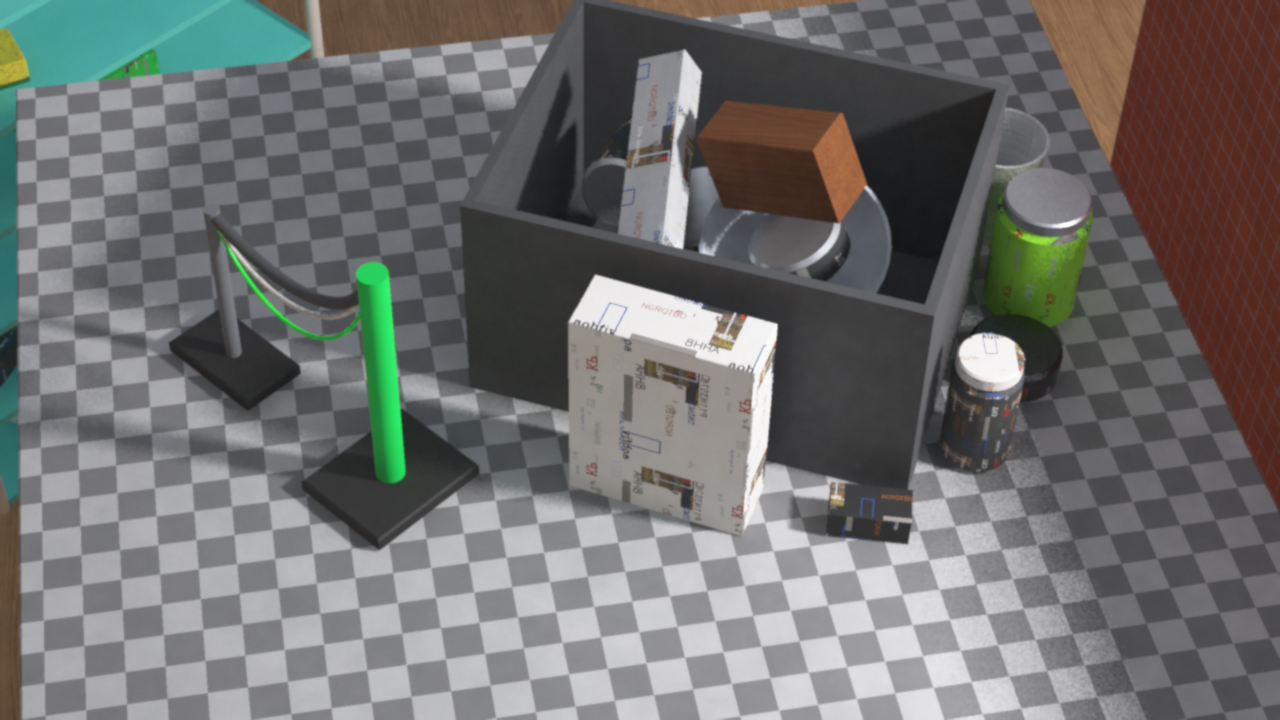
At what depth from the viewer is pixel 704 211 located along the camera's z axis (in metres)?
2.080

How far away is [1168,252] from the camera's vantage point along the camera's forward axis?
2594mm

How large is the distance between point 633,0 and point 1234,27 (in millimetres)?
1639

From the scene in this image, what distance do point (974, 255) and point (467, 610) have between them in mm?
574

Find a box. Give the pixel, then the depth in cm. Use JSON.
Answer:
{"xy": [660, 149], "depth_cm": 198.8}

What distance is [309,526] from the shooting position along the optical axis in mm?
1971

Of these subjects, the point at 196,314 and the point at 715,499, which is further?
the point at 196,314

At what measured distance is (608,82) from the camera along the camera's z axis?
217.3 cm

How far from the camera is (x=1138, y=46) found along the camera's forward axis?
2.607 m

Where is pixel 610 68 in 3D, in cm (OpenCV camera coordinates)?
(-2.7, -27.0, 216.0)

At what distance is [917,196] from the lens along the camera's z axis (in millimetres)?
2154

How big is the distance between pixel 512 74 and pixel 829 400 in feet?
2.016

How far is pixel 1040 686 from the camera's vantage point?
1.870 meters

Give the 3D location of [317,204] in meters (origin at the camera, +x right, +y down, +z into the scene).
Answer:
(-0.310, -0.150, 2.246)

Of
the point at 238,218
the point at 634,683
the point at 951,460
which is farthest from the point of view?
the point at 238,218

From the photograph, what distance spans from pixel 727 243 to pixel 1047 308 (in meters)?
0.305

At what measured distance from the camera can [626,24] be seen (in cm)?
211.8

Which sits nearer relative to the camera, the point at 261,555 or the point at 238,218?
the point at 261,555
